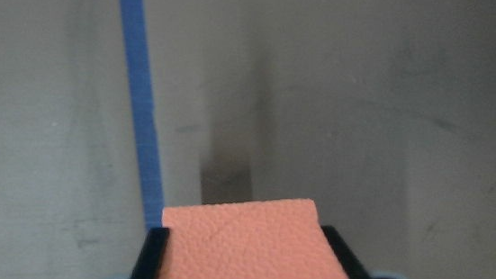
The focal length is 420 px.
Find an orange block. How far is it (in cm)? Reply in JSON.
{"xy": [248, 256], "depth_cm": 12.3}
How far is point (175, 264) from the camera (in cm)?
12.3
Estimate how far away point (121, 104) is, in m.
0.183
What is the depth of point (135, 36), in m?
0.178
